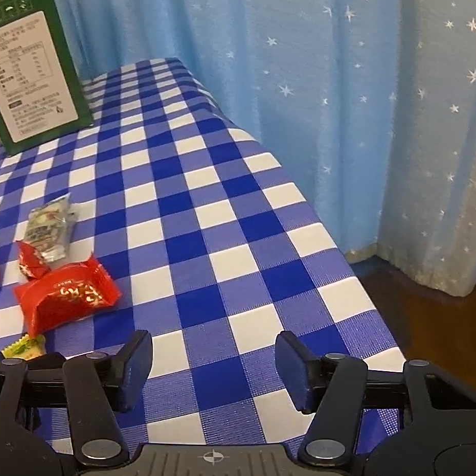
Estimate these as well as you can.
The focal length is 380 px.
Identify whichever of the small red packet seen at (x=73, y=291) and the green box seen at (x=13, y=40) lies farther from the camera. green box
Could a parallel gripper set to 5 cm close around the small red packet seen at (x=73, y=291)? Yes.
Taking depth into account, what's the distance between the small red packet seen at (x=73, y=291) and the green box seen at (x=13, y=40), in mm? 334
